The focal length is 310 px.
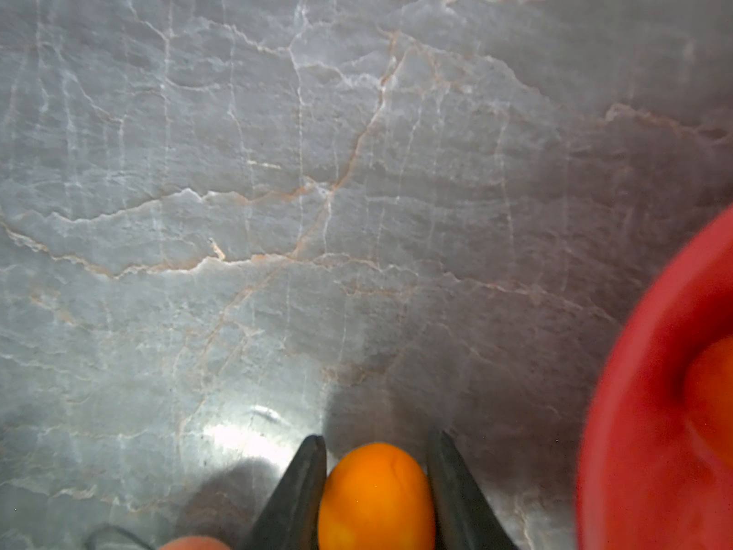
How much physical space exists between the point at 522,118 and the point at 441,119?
24 mm

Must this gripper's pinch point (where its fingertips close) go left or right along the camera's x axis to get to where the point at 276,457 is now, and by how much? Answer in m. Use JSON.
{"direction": "left", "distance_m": 0.032}

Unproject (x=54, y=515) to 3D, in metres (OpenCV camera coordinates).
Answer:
(-0.113, 0.081, 0.115)

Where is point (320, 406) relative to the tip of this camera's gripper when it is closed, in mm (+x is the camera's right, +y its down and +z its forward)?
(-16, -9, 8)

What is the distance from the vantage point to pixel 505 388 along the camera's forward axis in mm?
97

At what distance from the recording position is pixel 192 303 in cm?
10.6

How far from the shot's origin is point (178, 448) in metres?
0.11

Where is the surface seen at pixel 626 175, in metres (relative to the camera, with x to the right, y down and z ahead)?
(0.078, -0.028, 0.090)

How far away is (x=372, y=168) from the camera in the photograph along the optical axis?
0.10 meters

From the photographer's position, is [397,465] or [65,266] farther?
[65,266]

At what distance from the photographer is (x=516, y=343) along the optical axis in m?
0.10

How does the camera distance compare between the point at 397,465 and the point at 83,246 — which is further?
the point at 83,246

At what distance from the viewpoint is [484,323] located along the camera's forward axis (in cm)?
9.6

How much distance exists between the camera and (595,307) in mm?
93

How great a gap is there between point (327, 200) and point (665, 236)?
0.10 metres

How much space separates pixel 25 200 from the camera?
0.11 meters

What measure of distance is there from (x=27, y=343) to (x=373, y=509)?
131 mm

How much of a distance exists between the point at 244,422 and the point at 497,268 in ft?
0.32

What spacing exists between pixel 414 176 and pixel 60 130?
0.12 metres

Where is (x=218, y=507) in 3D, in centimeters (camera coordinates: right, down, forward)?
(-5.1, 7.5, 10.8)

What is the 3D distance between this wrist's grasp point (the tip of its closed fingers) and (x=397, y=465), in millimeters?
11

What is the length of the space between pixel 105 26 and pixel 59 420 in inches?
5.04

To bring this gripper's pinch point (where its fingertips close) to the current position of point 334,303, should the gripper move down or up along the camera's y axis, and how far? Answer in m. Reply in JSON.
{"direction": "up", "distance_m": 0.041}

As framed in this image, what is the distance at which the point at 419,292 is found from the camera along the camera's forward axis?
0.10 metres
